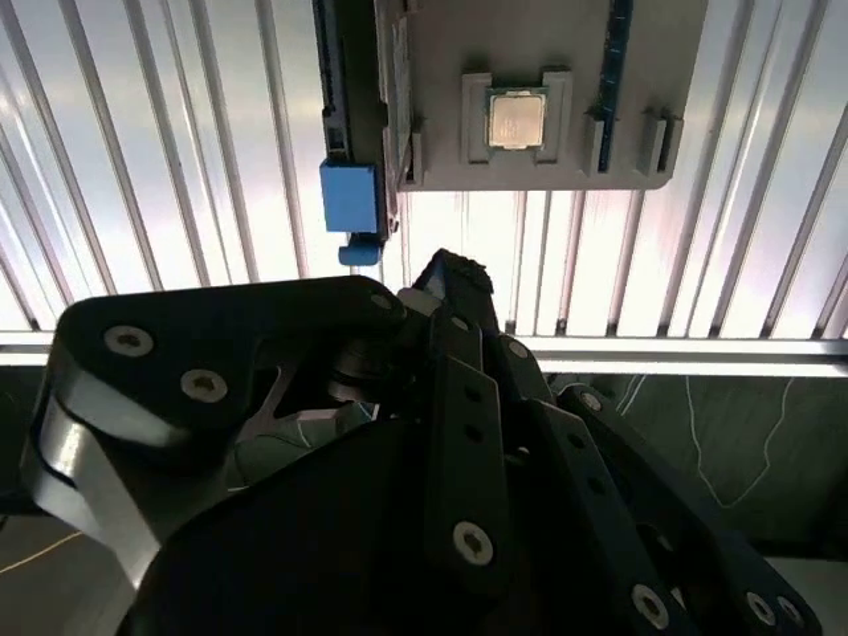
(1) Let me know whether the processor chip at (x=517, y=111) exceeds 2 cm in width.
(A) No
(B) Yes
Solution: B
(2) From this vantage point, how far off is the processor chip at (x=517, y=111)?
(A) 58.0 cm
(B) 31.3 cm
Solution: B
